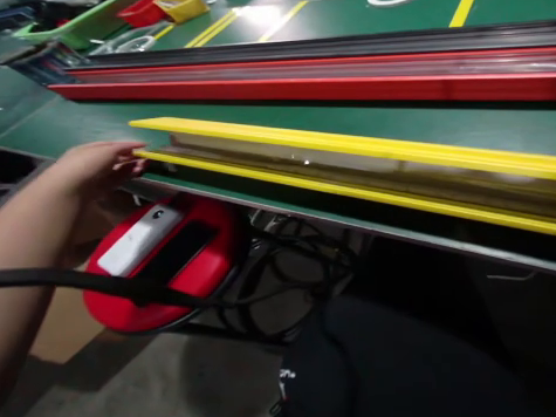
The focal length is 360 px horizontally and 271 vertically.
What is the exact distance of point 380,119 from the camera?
0.397 meters

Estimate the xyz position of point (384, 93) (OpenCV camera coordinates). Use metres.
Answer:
(0.125, -0.180, 0.395)

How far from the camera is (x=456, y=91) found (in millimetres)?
342

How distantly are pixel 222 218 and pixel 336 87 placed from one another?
385 millimetres

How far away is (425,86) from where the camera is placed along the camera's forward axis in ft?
1.171

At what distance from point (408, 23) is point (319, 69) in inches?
11.22

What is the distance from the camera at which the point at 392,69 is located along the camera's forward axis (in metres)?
0.403

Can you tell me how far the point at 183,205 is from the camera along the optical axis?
29.52 inches

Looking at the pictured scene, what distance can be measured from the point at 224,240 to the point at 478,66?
0.538 meters

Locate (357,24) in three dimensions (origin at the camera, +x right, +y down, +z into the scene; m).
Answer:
(0.143, -0.470, 0.603)

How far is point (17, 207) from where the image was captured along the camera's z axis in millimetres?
419

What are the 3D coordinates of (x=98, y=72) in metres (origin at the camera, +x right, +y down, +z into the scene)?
(-0.383, -0.391, 0.812)

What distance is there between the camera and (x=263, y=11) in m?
0.773

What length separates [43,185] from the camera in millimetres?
439

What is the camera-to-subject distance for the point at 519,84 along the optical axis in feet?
0.975
